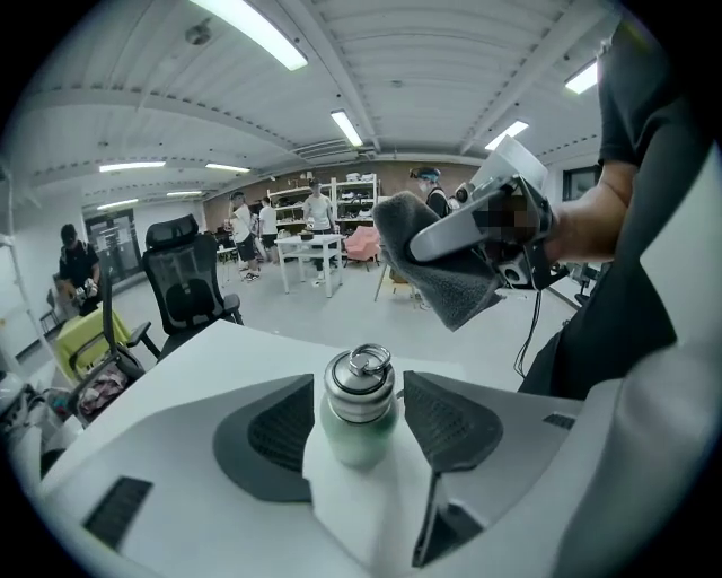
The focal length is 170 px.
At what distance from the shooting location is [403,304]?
7.006 feet

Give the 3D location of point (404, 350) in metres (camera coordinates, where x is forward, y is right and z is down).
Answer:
(1.409, 0.390, 0.506)

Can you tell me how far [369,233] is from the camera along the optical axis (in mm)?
3526

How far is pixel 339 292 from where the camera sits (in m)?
2.45

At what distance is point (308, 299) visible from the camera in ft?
7.45

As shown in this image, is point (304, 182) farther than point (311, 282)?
Yes

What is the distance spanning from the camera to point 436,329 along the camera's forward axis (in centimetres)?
167.2

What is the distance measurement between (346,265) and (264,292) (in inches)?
71.04

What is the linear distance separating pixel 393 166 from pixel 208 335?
4778 millimetres

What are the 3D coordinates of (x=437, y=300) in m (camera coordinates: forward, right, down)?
(0.130, 0.062, 0.007)

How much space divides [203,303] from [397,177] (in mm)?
4540

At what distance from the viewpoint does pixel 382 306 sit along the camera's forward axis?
2.09 metres

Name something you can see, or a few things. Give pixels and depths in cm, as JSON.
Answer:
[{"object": "drink container", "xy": [359, 408], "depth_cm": 10.2}]

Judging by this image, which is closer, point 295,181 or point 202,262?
point 202,262

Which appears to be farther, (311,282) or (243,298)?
(311,282)

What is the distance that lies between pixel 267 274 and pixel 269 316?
1.66 m

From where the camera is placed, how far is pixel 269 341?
0.34 metres

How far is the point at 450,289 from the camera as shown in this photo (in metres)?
0.12
